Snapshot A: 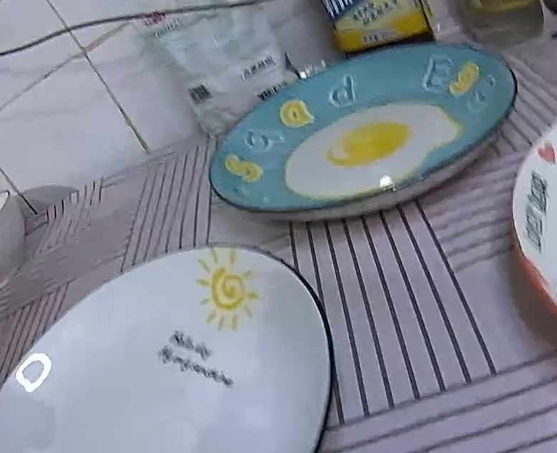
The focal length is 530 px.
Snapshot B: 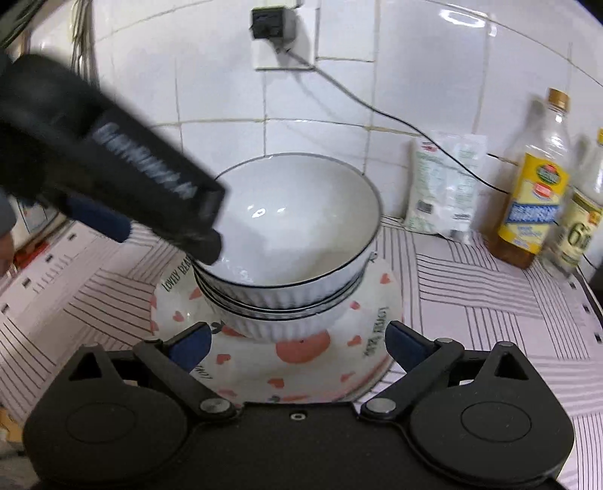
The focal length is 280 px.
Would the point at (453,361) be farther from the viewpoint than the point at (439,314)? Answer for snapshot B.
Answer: no
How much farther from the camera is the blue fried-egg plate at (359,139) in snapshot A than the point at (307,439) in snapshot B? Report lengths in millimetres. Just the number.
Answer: 299
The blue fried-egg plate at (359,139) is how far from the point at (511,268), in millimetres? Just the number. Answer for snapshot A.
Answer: 155
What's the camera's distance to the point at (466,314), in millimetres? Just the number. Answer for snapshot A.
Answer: 210
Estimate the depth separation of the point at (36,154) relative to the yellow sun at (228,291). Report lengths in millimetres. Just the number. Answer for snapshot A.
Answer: 261
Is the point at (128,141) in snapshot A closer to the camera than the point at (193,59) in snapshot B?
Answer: no
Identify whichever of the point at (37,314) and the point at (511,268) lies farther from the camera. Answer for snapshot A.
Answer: point at (37,314)
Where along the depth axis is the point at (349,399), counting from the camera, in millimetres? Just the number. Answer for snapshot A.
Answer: 202
